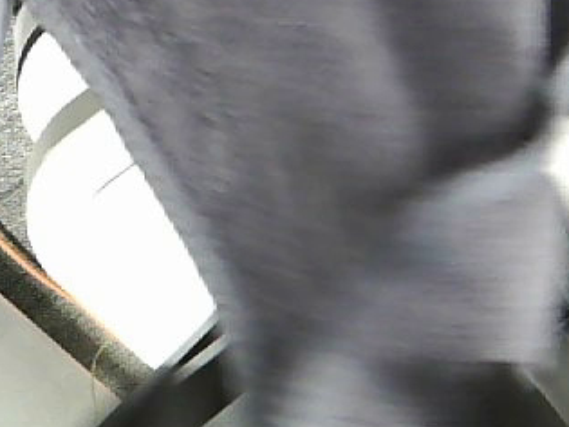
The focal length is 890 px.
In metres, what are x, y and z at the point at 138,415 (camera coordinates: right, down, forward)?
(-0.016, 0.023, 0.102)

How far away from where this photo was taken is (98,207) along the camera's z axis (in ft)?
1.643

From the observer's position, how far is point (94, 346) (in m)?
1.211

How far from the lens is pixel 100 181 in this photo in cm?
49.6

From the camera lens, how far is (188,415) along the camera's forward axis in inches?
4.03

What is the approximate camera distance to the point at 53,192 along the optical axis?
0.502 m

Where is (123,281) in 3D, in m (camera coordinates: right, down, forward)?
(-0.093, 0.039, 0.525)

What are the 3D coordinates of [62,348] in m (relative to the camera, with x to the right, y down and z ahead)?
(-0.277, 0.168, 1.140)

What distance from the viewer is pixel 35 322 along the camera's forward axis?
1170 mm

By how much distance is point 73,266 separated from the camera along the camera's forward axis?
0.523 m

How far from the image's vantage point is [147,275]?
0.525m

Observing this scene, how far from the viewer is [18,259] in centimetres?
112.5
